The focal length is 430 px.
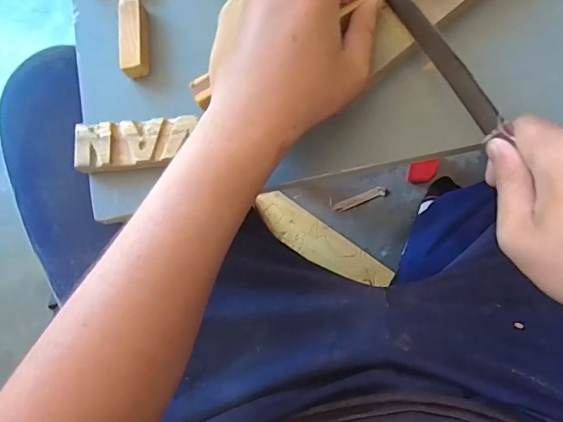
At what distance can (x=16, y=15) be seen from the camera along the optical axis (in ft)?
2.99

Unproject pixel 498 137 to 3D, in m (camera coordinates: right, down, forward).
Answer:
(0.131, -0.044, 0.257)

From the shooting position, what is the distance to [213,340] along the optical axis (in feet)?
1.16

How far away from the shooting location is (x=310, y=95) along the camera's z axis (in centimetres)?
24.7

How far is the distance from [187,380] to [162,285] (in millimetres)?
151

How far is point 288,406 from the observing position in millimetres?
316

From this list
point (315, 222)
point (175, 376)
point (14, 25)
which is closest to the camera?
point (175, 376)

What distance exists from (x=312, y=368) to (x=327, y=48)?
23.2 cm

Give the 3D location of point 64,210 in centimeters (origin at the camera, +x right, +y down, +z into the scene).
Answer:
(-17.4, 0.0, 35.4)

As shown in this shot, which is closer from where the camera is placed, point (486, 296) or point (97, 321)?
point (97, 321)

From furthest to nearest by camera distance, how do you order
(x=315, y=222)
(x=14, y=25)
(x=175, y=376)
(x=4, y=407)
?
(x=14, y=25) → (x=315, y=222) → (x=175, y=376) → (x=4, y=407)

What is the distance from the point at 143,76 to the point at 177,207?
0.15 meters

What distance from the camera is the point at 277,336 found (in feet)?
1.15

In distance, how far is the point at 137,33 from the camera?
32.6 centimetres

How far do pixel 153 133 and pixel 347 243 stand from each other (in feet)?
1.62

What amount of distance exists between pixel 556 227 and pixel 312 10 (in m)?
0.17

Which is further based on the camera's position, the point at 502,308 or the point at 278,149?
the point at 502,308

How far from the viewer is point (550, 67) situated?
0.30 m

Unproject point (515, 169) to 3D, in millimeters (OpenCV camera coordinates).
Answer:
(133, -23, 241)

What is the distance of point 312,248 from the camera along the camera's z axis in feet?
2.47

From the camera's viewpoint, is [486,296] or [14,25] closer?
[486,296]

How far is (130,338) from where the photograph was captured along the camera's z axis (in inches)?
8.79

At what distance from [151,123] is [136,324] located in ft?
0.49
